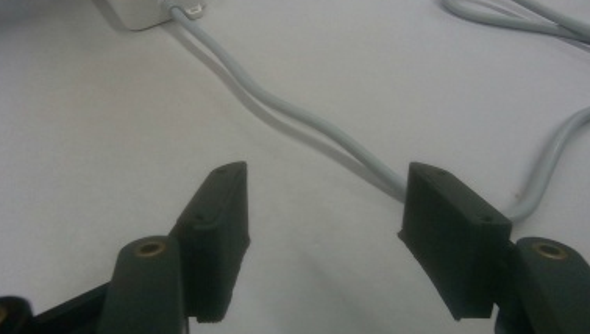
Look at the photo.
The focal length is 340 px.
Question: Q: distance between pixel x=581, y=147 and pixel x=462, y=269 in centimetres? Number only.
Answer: 18.1

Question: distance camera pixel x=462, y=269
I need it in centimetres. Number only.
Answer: 7.5

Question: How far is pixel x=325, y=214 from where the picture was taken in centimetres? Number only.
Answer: 17.4

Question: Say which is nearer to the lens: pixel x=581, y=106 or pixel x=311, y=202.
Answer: pixel x=311, y=202

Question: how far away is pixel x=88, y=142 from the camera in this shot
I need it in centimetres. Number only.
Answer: 20.2

